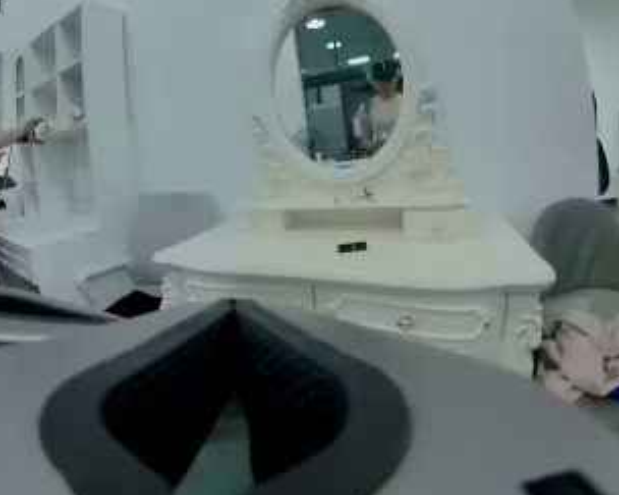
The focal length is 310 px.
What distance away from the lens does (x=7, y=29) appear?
1521 mm

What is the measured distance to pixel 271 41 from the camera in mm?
911

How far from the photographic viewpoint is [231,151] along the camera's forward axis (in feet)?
3.814

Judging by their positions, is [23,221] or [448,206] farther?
[23,221]

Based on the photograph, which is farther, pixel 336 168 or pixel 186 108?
pixel 186 108

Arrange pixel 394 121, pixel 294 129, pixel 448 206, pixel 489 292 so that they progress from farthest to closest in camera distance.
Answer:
1. pixel 294 129
2. pixel 394 121
3. pixel 448 206
4. pixel 489 292

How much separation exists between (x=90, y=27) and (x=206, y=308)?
166.0 cm

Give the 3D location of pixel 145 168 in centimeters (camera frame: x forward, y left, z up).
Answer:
(133.8, 80.4, 36.0)

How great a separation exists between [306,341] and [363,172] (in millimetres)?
949

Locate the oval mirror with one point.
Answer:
(341,84)

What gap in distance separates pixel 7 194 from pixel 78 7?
5.223 feet

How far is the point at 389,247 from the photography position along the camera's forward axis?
81.9cm

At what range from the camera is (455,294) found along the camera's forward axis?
0.625 meters

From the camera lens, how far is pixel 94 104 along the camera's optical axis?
1.085m

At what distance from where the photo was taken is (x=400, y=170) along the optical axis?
37.81 inches

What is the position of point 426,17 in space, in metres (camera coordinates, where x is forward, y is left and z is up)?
(0.793, -0.414, 0.688)

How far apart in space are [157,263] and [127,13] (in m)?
1.370

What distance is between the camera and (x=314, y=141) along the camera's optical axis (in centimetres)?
105.3
